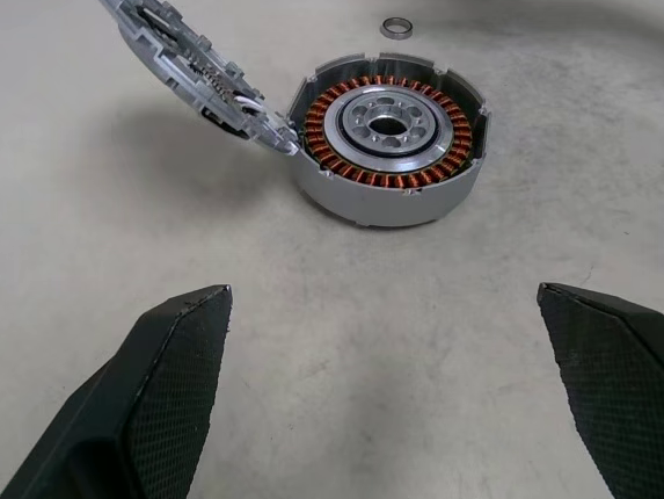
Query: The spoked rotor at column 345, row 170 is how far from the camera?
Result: 15.3 cm
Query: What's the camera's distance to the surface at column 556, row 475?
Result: 10.4 cm
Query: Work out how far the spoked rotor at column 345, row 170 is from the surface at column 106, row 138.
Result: 10.0 cm
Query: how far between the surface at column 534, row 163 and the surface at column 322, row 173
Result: 8.9 cm
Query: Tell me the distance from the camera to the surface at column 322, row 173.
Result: 14.8 cm
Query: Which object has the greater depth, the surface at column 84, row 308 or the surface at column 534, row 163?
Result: The surface at column 534, row 163
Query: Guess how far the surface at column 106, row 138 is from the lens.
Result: 18.1 cm
